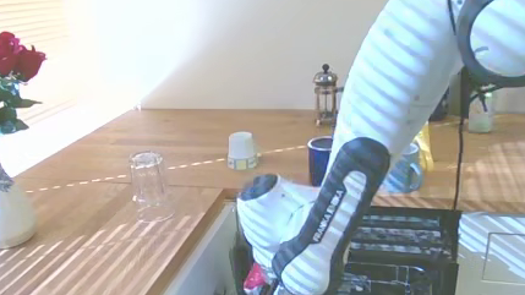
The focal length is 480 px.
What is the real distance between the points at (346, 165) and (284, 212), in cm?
17.4
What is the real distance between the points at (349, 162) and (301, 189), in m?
0.163
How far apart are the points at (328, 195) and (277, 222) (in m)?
0.137
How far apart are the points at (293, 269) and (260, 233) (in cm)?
10.0
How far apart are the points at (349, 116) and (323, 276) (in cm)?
21.3
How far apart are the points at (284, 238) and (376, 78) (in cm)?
29.2
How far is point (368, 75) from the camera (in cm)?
58.1
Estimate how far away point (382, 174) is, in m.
0.583
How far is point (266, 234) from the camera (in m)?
0.735
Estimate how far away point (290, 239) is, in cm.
67.7
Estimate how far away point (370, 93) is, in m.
0.581
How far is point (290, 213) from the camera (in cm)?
73.8
